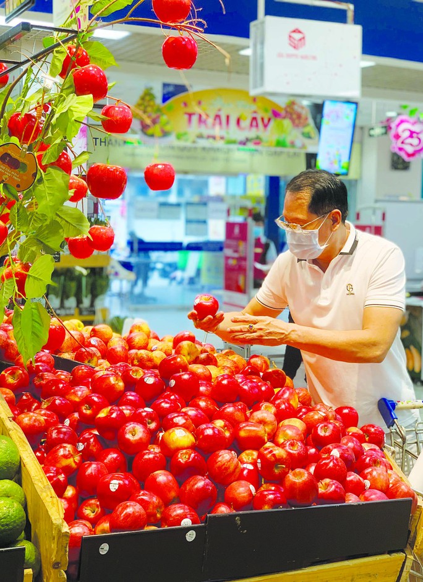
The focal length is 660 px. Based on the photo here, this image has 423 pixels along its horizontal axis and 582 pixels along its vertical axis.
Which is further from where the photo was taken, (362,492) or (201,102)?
(201,102)

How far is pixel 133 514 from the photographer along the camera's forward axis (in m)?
1.40

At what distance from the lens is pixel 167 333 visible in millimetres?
9508

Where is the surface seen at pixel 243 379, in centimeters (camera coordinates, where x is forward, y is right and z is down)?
(202, 10, 27)

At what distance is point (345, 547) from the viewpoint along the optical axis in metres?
1.56

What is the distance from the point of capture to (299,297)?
269 centimetres

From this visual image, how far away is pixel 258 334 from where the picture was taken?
2252 mm

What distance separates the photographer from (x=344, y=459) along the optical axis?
1678mm

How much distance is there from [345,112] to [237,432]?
26.6 feet

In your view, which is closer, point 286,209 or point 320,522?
point 320,522

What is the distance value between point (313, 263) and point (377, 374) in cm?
50

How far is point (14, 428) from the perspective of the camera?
1.71 metres

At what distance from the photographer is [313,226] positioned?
2.45m

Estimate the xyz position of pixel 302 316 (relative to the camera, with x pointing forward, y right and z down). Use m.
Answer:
(2.68, 0.37, 0.11)

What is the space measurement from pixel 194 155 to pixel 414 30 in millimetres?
3965

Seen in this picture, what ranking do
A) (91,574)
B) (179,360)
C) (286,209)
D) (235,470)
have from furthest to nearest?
(286,209) > (179,360) > (235,470) > (91,574)

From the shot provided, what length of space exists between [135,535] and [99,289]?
17.3 feet

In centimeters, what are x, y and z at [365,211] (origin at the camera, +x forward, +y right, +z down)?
(991, 231, -120)

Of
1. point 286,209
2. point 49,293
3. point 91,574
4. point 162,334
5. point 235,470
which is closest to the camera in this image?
point 91,574

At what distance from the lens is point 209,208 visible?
13.2 metres

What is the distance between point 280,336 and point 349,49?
4042 millimetres

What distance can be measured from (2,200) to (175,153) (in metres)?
9.19

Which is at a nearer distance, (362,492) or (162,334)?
(362,492)
